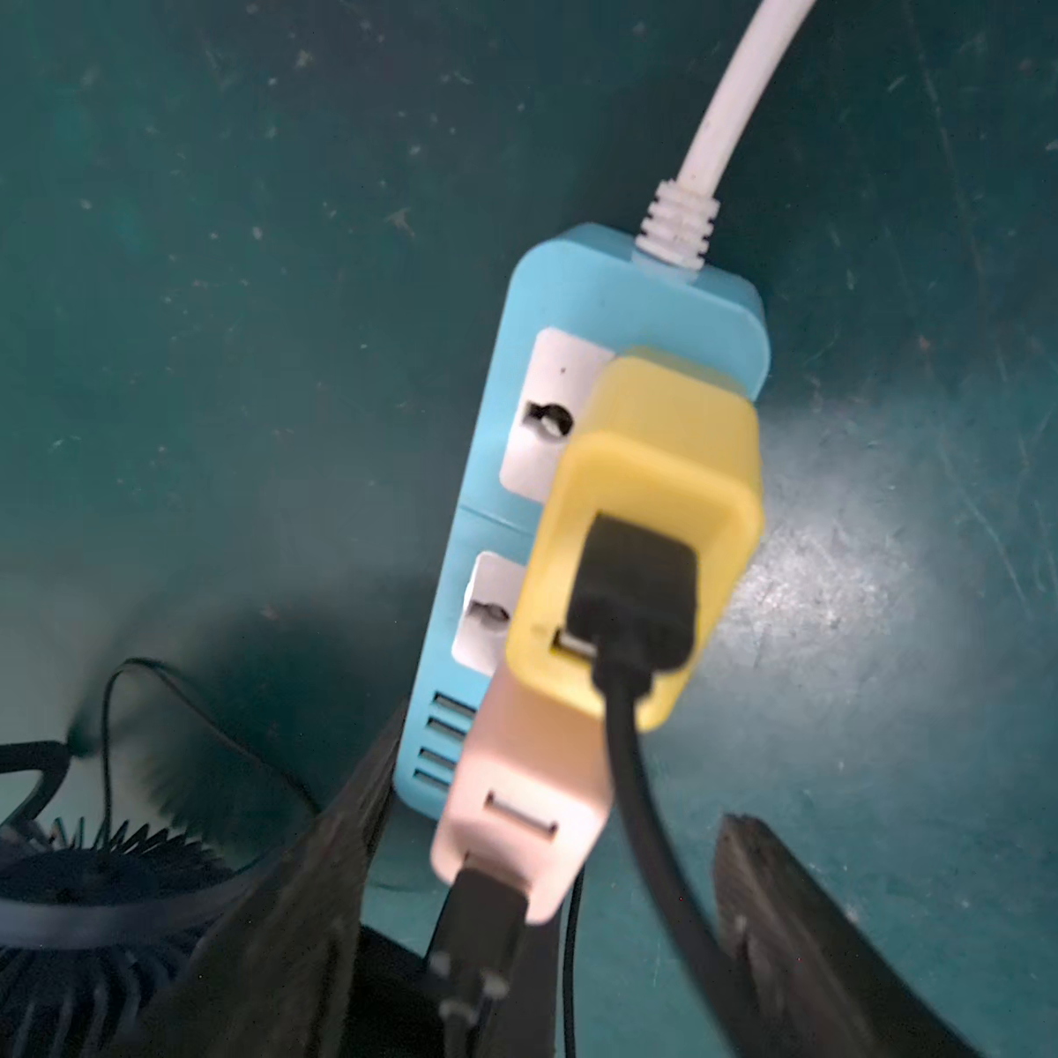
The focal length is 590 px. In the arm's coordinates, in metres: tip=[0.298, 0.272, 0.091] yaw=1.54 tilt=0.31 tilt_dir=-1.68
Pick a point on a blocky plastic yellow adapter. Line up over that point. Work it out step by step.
Blocky plastic yellow adapter: at (661, 453)
Where the gripper would land: (616, 582)
Gap right in the picture ≈ 0.013 m
Gap up in the picture ≈ 0.059 m
Picture right, in the arm's axes = (cos(yaw), sin(yaw)) = (cos(1.54), sin(1.54)) = (0.031, 1.000)
Picture up, in the arm's axes = (-sin(yaw), cos(yaw)) = (-1.000, 0.031)
Move = gap right × picture right + gap up × picture up = 0.013 × (0.031, 1.000) + 0.059 × (-1.000, 0.031) = (-0.059, 0.015) m
Target = tip + move = (0.298, 0.272) + (-0.059, 0.015) = (0.239, 0.287) m
Distance to move = √((-0.059)² + 0.015²) = 0.061 m
Already lined up (within 0.02 m)? 0.061 ≥ 0.02, so no
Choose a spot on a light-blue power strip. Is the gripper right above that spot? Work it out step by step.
Light-blue power strip: at (591, 288)
Where the gripper would land: (616, 582)
Gap right in the picture ≈ -0.002 m
Gap up in the picture ≈ 0.077 m
Picture right, in the arm's axes = (cos(yaw), sin(yaw)) = (cos(1.54), sin(1.54)) = (0.031, 1.000)
Picture up, in the arm's axes = (-sin(yaw), cos(yaw)) = (-1.000, 0.031)
Move = gap right × picture right + gap up × picture up = -0.002 × (0.031, 1.000) + 0.077 × (-1.000, 0.031) = (-0.077, 0.000) m
Target = tip + move = (0.298, 0.272) + (-0.077, 0.000) = (0.221, 0.272) m
Distance to move = √((-0.077)² + 0.000²) = 0.077 m
Lined up (within 0.02 m)? 0.077 ≥ 0.02, so no
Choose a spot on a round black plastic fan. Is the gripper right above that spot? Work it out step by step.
Round black plastic fan: at (9, 949)
Where the gripper would land: (616, 582)
Gap right in the picture ≈ -0.178 m
Gap up in the picture ≈ -0.116 m
Picture right, in the arm's axes = (cos(yaw), sin(yaw)) = (cos(1.54), sin(1.54)) = (0.031, 1.000)
Picture up, in the arm's axes = (-sin(yaw), cos(yaw)) = (-1.000, 0.031)
Move = gap right × picture right + gap up × picture up = -0.178 × (0.031, 1.000) + (-0.116) × (-1.000, 0.031) = (0.110, -0.182) m
Target = tip + move = (0.298, 0.272) + (0.110, -0.182) = (0.408, 0.090) m
Distance to move = √(0.110² + (-0.182)²) = 0.213 m
Lined up (within 0.02 m)? 0.213 ≥ 0.02, so no
